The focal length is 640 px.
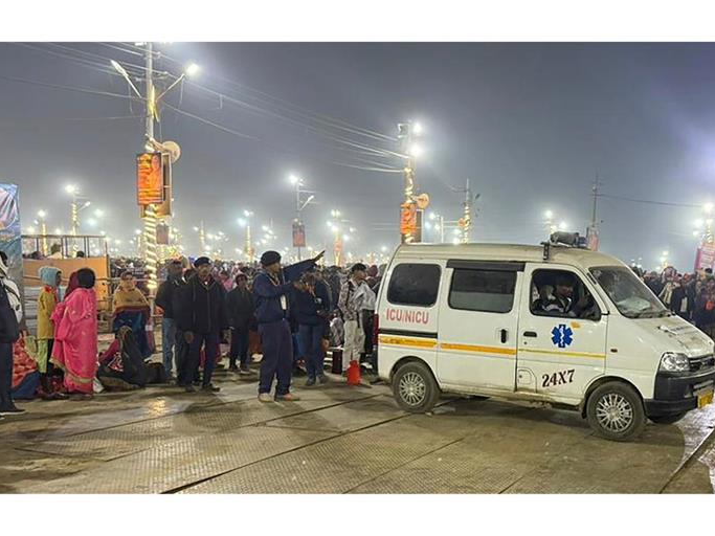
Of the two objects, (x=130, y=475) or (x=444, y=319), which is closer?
(x=130, y=475)

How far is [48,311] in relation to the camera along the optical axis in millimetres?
9220

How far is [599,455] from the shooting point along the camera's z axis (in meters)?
6.66

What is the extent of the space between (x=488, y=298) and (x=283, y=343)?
10.2ft

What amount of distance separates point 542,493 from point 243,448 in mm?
3078

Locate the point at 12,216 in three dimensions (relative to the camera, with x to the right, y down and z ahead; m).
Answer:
(-6.38, -0.96, 11.81)

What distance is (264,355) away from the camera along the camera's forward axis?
932cm

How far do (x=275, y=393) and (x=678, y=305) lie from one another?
1175 centimetres

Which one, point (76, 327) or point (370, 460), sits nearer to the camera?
point (370, 460)

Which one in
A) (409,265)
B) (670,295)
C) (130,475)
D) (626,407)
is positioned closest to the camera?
(130,475)

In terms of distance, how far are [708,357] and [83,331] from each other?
8108 millimetres

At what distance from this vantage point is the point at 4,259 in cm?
808

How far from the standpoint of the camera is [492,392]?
7.86 m

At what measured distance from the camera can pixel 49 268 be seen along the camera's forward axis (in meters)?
9.36

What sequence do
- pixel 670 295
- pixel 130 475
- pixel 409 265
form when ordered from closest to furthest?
pixel 130 475 → pixel 409 265 → pixel 670 295

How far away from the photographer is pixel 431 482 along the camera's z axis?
228 inches

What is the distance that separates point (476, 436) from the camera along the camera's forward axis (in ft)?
24.5

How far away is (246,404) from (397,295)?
2.65 meters

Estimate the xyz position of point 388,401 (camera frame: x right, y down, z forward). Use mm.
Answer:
(459, 1954, 9420)

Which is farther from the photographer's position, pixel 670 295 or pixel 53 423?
pixel 670 295

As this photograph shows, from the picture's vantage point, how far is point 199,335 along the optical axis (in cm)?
1006

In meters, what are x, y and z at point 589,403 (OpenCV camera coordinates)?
(2.61, 1.52, 7.26)

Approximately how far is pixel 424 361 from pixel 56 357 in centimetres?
525
